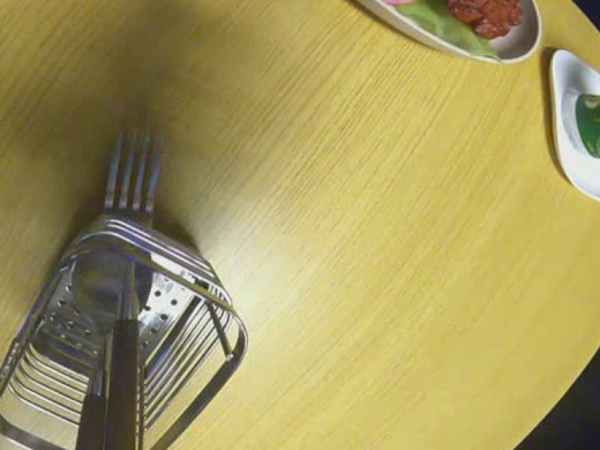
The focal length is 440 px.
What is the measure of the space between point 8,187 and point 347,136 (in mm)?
193

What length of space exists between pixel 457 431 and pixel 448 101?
293 mm

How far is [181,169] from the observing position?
0.756 ft

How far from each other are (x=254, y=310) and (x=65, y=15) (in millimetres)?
225

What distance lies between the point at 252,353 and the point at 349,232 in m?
0.102

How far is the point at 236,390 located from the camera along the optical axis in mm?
260

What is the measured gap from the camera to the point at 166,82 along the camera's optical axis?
22.2 centimetres

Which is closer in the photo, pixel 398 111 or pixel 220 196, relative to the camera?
pixel 220 196

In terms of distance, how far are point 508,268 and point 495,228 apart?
39 millimetres

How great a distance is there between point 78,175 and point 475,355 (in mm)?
311

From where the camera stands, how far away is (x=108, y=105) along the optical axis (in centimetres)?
21.4

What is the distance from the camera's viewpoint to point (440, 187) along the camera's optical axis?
0.923ft

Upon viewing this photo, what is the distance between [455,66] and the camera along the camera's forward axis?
0.903 ft

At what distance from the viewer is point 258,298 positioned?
25.4cm

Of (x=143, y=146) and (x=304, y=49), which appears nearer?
(x=143, y=146)

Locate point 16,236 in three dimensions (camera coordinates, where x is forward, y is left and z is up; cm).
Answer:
(20.6, 15.2, -0.2)

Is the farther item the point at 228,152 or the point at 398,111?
the point at 398,111

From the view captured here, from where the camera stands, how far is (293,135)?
9.73 inches

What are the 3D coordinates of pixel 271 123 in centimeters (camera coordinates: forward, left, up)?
(24.2, 1.2, 6.5)

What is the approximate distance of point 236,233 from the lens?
0.244 meters

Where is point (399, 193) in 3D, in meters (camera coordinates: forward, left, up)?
(0.273, -0.063, 0.024)
